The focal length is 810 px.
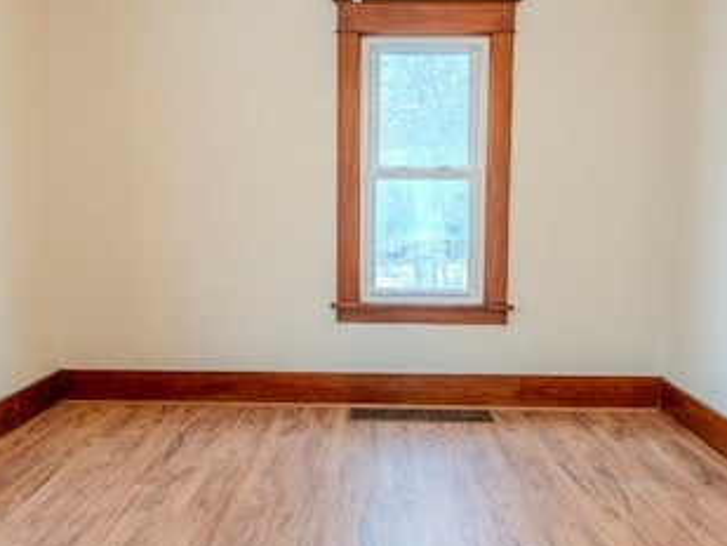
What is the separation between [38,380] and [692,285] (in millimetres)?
3606

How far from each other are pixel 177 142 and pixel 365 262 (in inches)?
50.9

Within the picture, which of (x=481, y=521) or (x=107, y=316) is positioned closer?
(x=481, y=521)

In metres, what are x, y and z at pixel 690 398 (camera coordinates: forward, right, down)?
(4.27, 1.72, 0.67)

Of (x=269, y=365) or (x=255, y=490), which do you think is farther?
(x=269, y=365)

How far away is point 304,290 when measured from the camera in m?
4.77

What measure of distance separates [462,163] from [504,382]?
4.28 feet

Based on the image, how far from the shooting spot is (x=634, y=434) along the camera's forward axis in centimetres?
419

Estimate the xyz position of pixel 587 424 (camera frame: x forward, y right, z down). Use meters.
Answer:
(4.38, 1.21, 0.83)

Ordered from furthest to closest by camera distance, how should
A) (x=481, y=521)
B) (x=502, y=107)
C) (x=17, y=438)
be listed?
(x=502, y=107) → (x=17, y=438) → (x=481, y=521)

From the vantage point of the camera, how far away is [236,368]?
479cm

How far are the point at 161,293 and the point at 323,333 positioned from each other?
0.99 m

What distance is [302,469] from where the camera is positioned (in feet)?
11.5

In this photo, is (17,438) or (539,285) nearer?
(17,438)

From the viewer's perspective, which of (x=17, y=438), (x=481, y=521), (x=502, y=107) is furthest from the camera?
(x=502, y=107)

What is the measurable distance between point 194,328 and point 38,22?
190 cm

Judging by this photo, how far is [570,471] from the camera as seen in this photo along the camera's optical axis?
3.54m

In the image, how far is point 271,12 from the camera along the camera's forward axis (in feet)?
15.3

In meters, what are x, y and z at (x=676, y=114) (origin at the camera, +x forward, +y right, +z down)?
(4.66, 1.76, -0.88)

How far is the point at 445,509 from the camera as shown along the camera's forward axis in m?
3.05

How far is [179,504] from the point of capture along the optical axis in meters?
3.07

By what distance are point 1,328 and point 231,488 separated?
1.61 meters

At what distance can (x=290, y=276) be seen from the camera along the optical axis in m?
4.77
